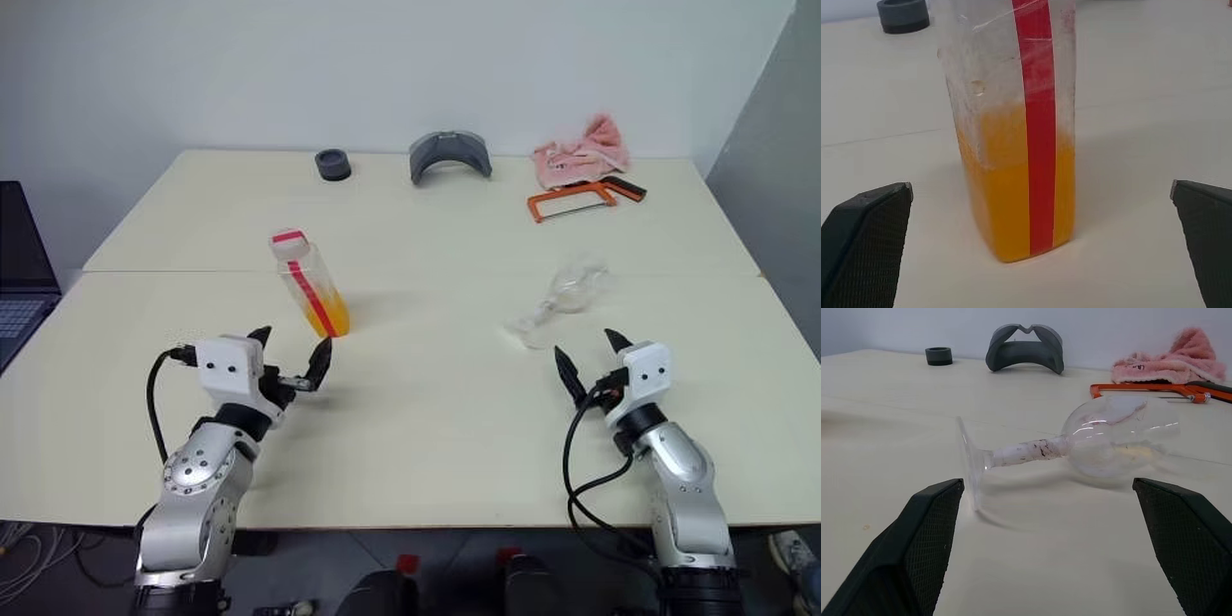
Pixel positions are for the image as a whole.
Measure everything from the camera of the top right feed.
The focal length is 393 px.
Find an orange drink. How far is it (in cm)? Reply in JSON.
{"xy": [1014, 190], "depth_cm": 16.3}
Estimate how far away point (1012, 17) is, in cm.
13.0
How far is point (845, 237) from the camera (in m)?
0.068
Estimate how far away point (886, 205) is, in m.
0.084
